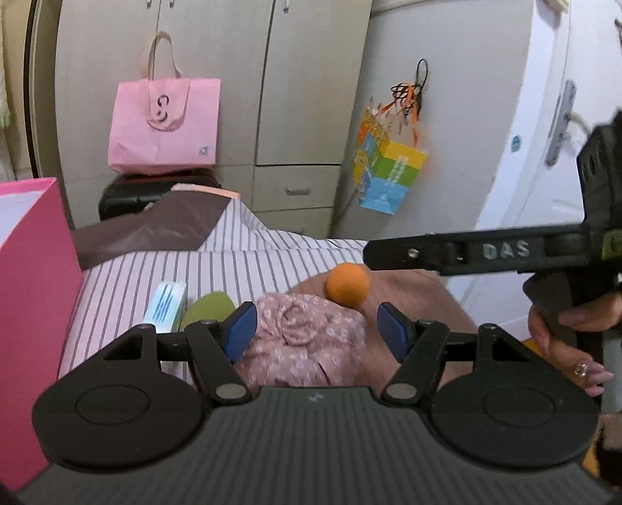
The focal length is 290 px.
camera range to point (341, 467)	3.9 cm
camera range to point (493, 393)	5.2 cm
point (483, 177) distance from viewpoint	52.1 cm
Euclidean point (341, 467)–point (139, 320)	23.2 cm
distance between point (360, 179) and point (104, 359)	76.3 cm
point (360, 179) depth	77.4 cm
